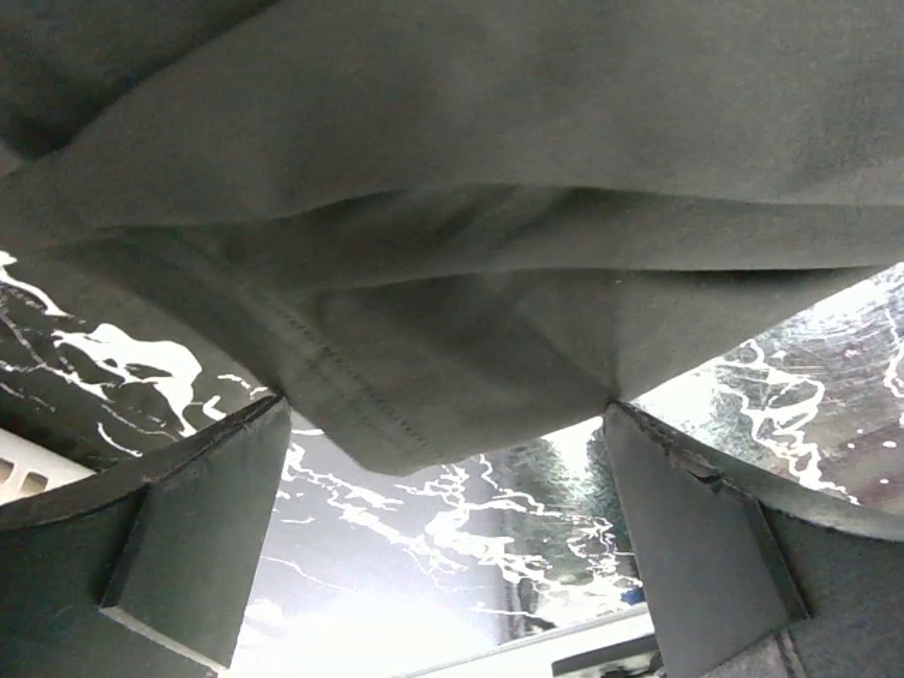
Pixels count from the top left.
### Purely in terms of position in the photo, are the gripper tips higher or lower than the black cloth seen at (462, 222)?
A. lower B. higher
A.

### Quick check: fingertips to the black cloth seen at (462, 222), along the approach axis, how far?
0.4 inches.

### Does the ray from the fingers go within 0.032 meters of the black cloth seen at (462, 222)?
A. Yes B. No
B.

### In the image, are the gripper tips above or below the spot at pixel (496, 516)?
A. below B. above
B.

